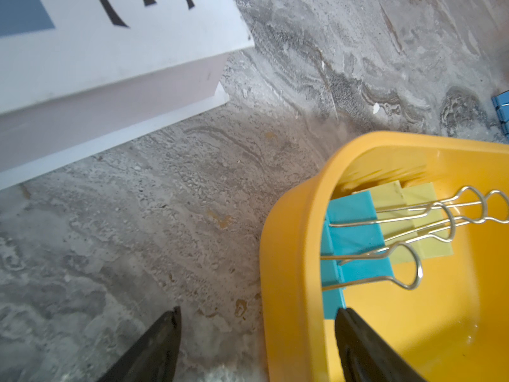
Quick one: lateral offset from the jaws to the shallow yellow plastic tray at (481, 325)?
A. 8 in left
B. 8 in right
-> B
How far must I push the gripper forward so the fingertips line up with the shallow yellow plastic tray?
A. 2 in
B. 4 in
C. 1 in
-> A
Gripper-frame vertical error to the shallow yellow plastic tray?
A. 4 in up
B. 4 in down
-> B
